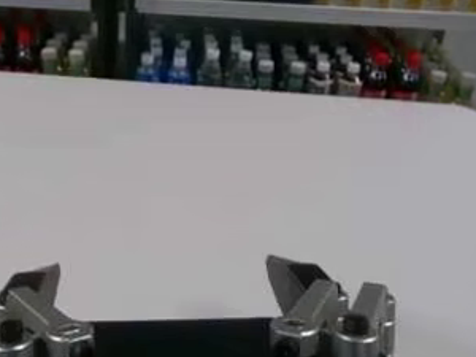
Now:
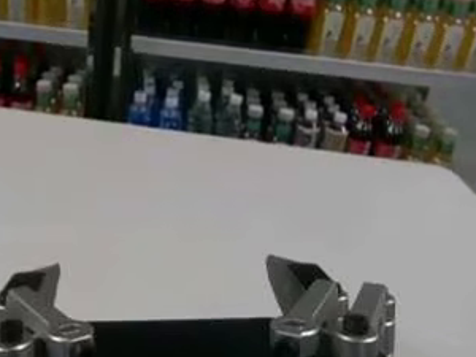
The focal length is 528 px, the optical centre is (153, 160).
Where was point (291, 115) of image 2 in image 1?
[302, 68]
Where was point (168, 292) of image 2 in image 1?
[188, 247]
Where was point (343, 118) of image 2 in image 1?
[356, 68]
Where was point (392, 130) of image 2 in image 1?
[408, 78]
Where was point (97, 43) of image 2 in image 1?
[100, 10]
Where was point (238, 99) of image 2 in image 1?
[248, 55]
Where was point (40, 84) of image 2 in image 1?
[45, 52]
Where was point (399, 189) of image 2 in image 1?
[420, 132]
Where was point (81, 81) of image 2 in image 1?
[87, 47]
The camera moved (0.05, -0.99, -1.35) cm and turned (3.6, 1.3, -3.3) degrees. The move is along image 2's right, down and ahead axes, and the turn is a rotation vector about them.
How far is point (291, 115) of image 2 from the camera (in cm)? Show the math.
Same point in image 1: (302, 68)
Lens distortion: small
Without the rotation = (302, 68) rotated by (-3.6, -1.3, 3.3) degrees = (292, 111)
Shift in y = 111 − 115 = -4 px, too small to triangulate
Depth by eye ≈ 133.9 cm
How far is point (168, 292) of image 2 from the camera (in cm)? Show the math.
Same point in image 1: (188, 247)
Lens distortion: small
Without the rotation = (188, 247) rotated by (-3.6, -1.3, 3.3) degrees = (170, 283)
Shift in y = 283 − 292 = -9 px, too small to triangulate
Depth by eye ≈ 37.7 cm
